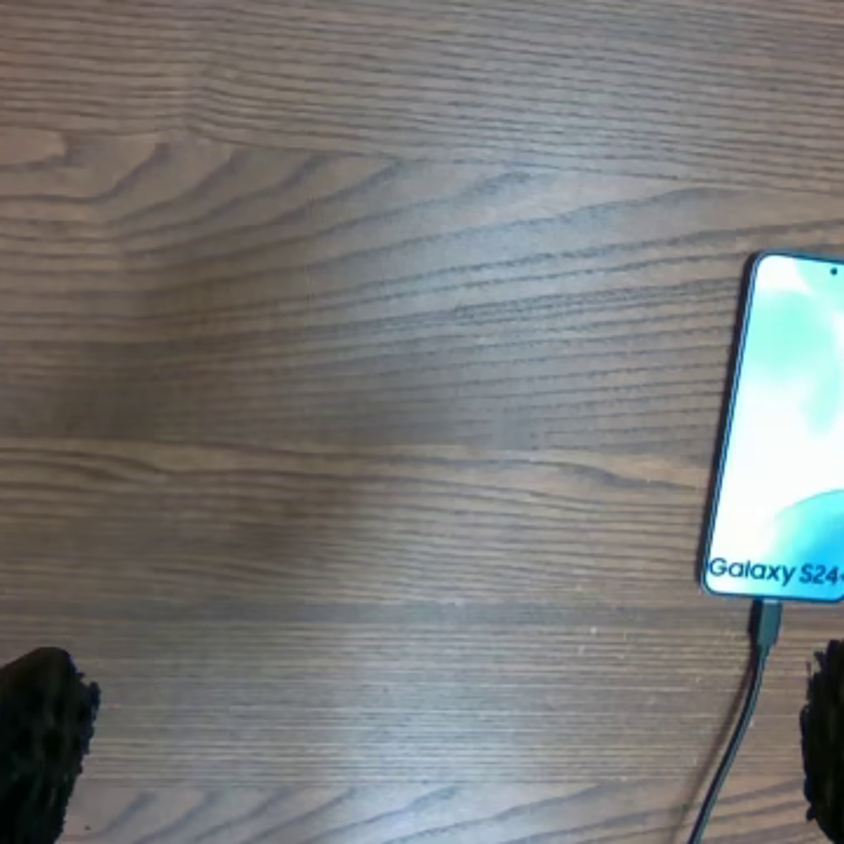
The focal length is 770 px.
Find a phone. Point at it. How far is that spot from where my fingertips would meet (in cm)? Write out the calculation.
Where the fingertips would meet: pixel (449, 693), depth ≈ 9.5 cm
Phone: pixel (826, 305), depth ≈ 33.6 cm
Ahead = object depth - fingertip depth = 33.6 - 9.5 = 24.1 cm
Right of the fingertips ≈ 16.5 cm
Down from the fingertips ≈ -8.6 cm
Total distance = √(ahead² + right² + down²) = √(24.1² + 16.5² + (-8.6)²) = 30.4 cm
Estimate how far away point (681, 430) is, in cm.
34.7
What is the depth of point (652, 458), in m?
0.35
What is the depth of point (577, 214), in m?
0.33
